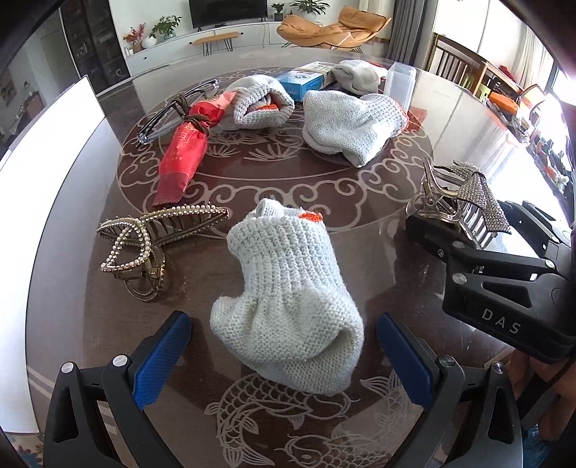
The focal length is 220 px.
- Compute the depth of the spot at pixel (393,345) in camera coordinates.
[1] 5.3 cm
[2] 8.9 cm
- [2] 8.9 cm
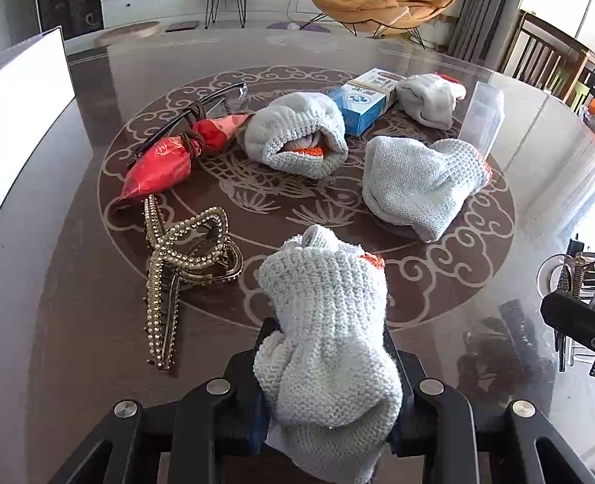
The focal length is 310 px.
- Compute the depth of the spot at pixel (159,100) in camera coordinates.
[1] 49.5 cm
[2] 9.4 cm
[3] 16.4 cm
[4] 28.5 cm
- [4] 28.5 cm
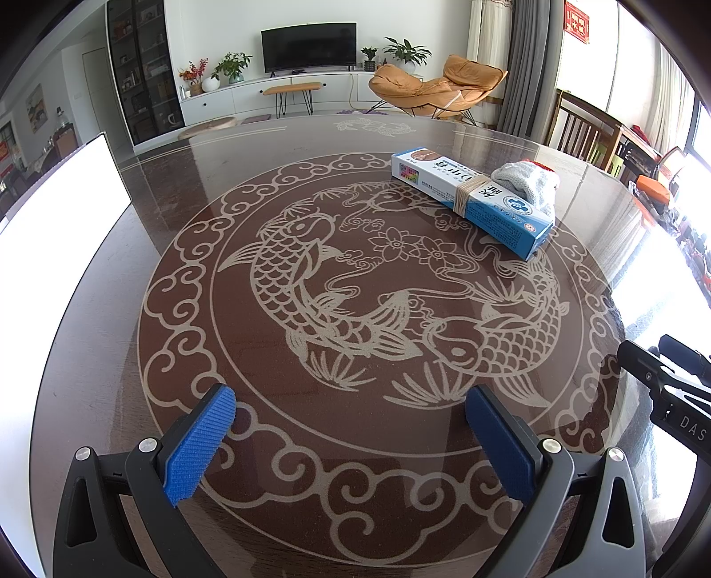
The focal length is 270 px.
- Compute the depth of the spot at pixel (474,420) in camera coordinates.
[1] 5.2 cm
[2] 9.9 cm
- [2] 9.9 cm
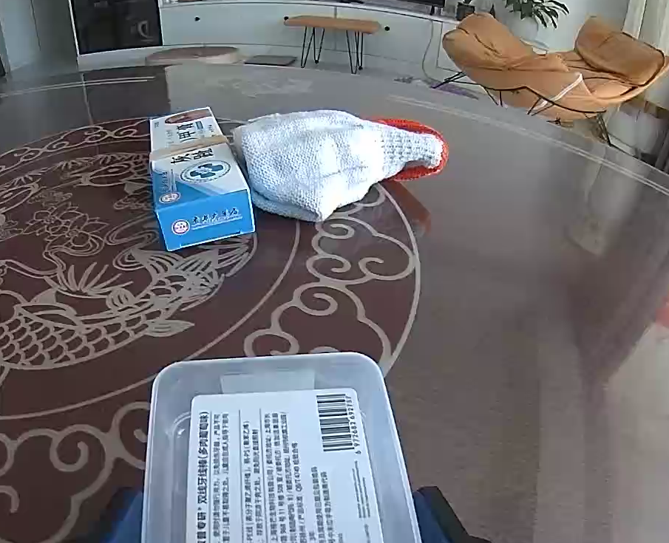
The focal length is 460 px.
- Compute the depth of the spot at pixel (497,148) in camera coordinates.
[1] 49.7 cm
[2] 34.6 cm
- [2] 34.6 cm
